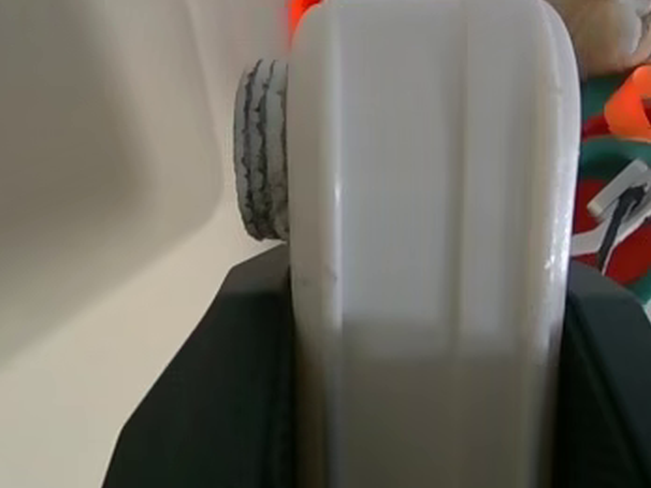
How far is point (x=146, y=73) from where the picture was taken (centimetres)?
Close to 20.3 centimetres.
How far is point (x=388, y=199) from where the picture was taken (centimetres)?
Close to 6.7 centimetres.
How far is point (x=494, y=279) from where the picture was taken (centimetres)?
Close to 6.7 centimetres.
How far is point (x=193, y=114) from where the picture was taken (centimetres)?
Close to 23.0 centimetres.
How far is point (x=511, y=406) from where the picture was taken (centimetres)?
Close to 6.8 centimetres.
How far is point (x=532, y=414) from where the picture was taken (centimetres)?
Close to 6.8 centimetres.
